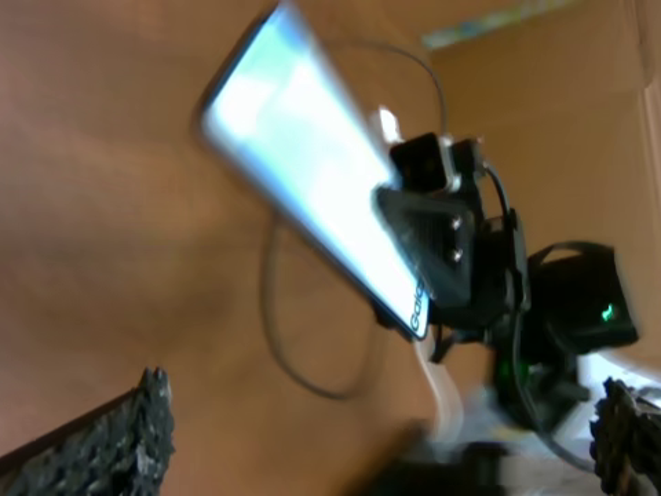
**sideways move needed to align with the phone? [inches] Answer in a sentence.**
The side-to-side move that centers the gripper on the phone is 1.6 inches to the left.

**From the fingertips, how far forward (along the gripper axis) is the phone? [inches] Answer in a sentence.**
The fingertips would draw even with the phone after a forward move of 4.1 inches.

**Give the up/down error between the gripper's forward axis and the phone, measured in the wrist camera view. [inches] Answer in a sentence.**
Relative to where the jaws point in the wrist view, the phone is 1.6 inches up.

